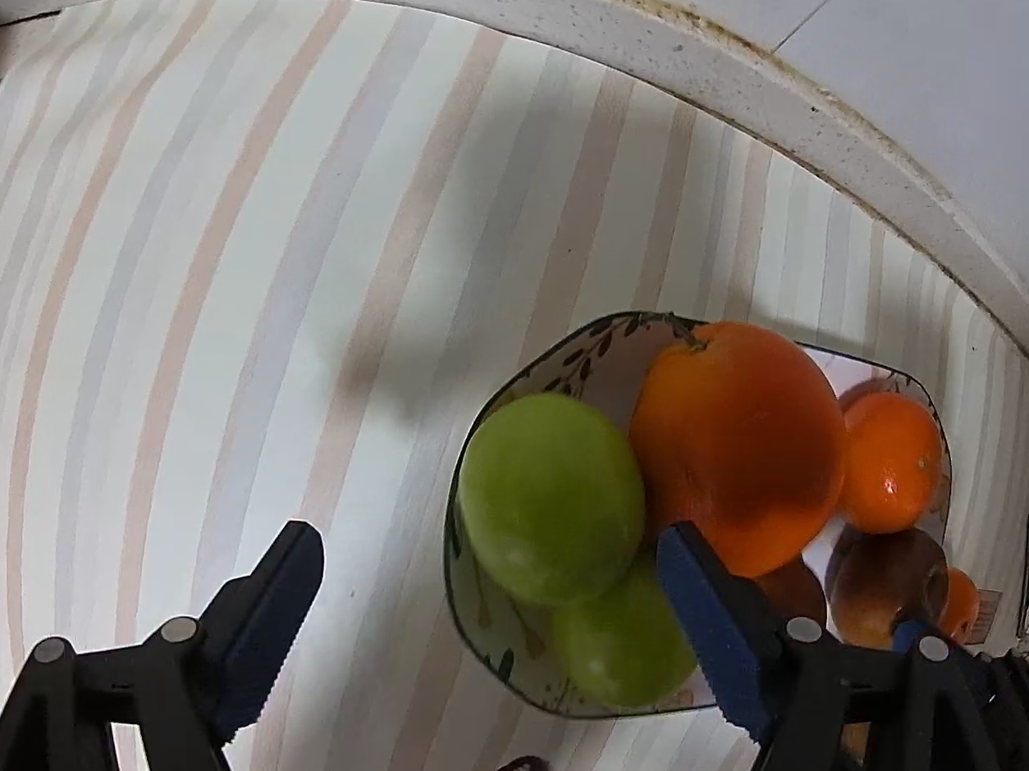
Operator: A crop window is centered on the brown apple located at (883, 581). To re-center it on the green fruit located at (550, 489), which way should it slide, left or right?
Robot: left
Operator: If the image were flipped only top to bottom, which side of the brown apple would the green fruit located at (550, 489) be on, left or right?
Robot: left
